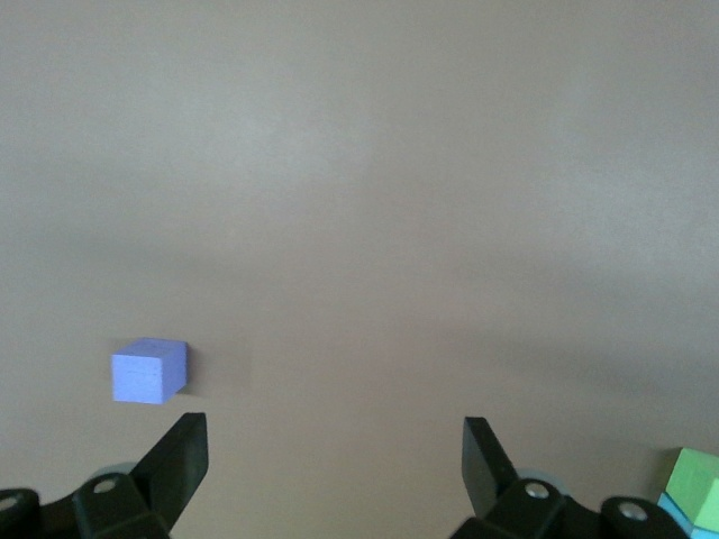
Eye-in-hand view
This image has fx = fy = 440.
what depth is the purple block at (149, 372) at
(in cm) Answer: about 50.4 cm
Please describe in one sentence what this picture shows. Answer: The picture shows a plain greyish-beige surface with a purple-blue block on the left, a green block and a light blue object partly visible at the lower right, and two black gripper fingers along the bottom edge.
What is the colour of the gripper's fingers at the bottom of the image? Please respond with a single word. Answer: Black
